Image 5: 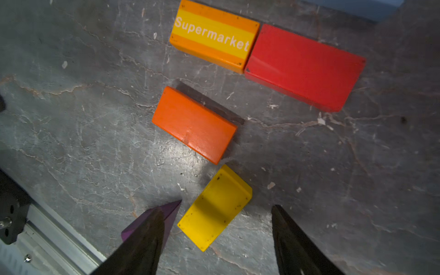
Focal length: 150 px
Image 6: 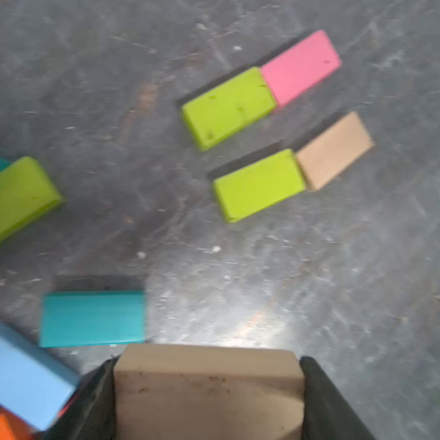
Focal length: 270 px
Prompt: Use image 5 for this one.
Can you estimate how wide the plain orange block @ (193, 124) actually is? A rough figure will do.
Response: 29 mm.

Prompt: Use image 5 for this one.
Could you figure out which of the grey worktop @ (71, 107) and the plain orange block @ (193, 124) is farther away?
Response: The grey worktop.

